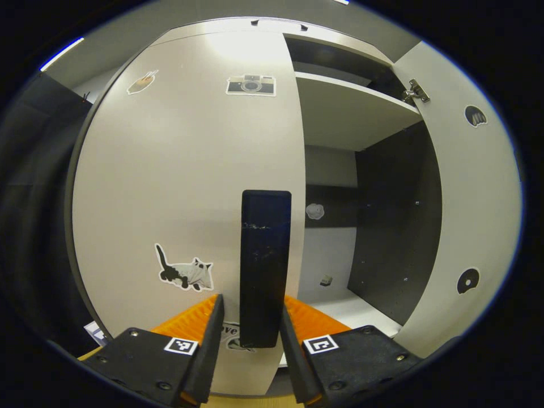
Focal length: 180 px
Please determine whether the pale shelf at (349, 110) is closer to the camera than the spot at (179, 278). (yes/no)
No
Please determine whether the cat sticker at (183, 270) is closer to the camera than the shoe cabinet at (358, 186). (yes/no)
Yes
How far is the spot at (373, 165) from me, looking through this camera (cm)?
Approx. 40.7 centimeters
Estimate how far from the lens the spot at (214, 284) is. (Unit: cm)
Approx. 14.1 centimeters
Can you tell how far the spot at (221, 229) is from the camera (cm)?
Approx. 14.3 centimeters
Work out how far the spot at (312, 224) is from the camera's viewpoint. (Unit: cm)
Approx. 48.8 centimeters
